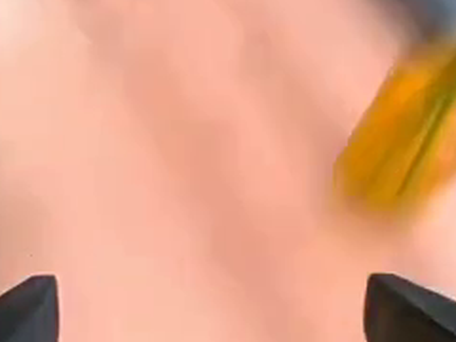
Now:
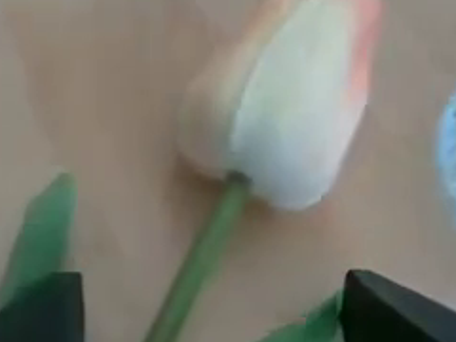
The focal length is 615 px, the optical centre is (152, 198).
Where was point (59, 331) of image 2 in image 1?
on the gripper
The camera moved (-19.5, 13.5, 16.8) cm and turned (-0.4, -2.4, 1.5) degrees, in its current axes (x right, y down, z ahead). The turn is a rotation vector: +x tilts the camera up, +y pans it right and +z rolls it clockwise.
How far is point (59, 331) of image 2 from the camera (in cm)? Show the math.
In image 1: it moves with the camera, so can't triangulate
Depth by eye ≈ 8.5 cm
